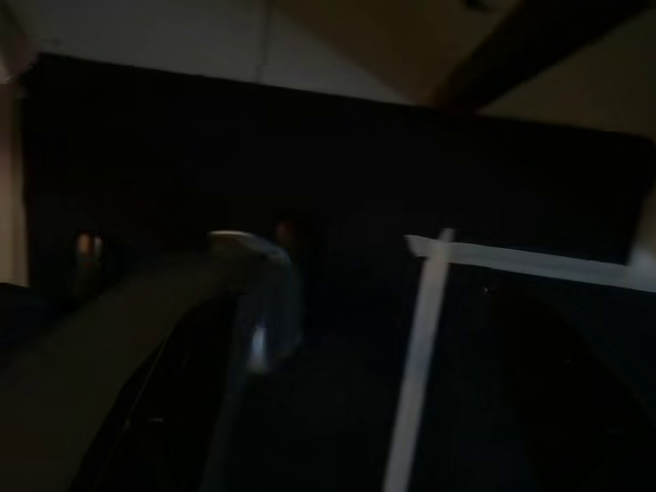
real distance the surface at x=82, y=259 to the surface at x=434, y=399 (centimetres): 59.9
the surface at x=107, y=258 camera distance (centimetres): 64.3
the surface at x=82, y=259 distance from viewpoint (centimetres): 65.0
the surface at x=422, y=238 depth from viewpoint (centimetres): 64.9
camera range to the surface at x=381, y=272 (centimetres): 64.5
